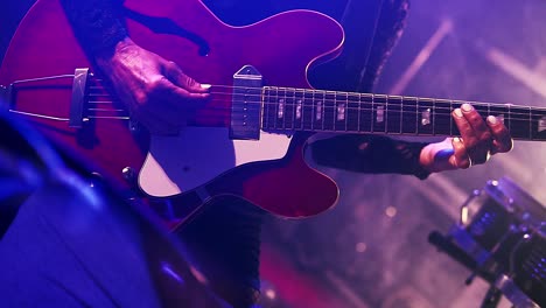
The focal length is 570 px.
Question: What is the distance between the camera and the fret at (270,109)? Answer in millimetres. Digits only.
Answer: 779

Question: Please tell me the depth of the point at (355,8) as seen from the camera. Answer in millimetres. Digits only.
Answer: 939

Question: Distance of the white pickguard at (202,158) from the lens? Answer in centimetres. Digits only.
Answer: 76.5

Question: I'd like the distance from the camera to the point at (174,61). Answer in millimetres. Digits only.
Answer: 773

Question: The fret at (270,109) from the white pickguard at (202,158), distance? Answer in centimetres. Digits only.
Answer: 11.3

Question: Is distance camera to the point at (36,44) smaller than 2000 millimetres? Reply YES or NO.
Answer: YES.

